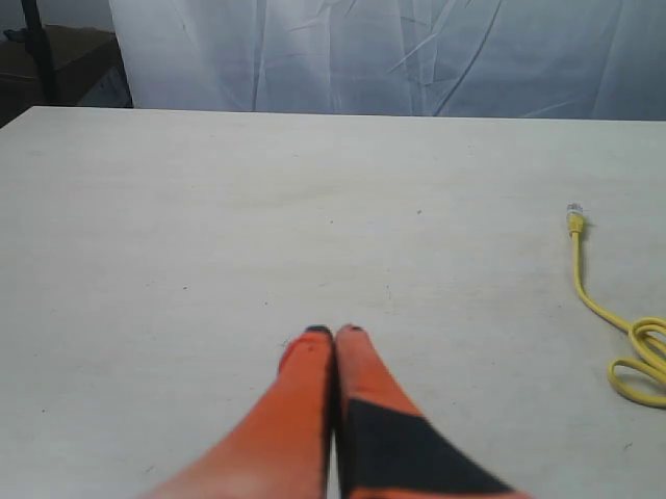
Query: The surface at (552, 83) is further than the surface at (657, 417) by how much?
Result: 48.0 cm
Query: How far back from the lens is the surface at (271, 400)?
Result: 8.2 cm
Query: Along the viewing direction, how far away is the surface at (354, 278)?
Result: 39.9 cm
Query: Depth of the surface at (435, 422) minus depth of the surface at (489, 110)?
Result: -51.8 cm
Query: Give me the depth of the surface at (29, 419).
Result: 29.4 cm
